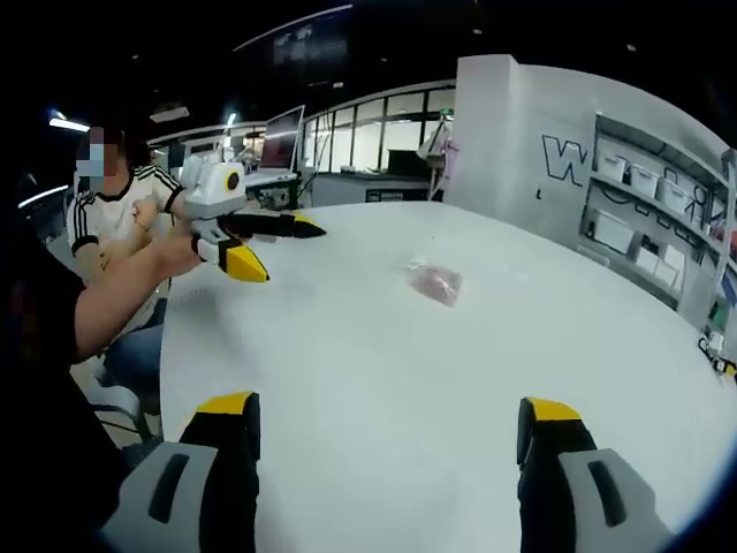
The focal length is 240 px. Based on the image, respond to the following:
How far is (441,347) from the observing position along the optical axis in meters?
0.263

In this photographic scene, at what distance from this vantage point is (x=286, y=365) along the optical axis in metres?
0.217

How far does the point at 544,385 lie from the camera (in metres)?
0.210

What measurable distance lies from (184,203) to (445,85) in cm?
384.2

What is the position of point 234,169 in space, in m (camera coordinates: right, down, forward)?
(-0.181, -0.145, 0.234)

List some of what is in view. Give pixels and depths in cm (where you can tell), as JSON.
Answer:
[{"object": "table", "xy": [461, 380], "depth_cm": 21.9}, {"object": "bag", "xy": [434, 283], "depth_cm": 38.1}, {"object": "seated person", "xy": [115, 219]}]

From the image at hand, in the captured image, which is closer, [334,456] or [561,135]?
[334,456]

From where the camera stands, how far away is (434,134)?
226.8 cm

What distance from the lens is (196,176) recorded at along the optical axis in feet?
0.683

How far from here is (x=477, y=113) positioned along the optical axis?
205.2 cm

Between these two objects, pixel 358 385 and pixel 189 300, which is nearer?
pixel 358 385

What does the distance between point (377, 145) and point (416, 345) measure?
15.175ft

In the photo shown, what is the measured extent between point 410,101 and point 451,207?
3.309m

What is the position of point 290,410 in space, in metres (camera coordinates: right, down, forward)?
(-0.075, 0.103, 0.174)

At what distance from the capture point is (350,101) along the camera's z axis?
3.902 m

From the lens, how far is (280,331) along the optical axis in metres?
0.260

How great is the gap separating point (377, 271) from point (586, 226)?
8.035 feet

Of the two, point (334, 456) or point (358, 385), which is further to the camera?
point (358, 385)
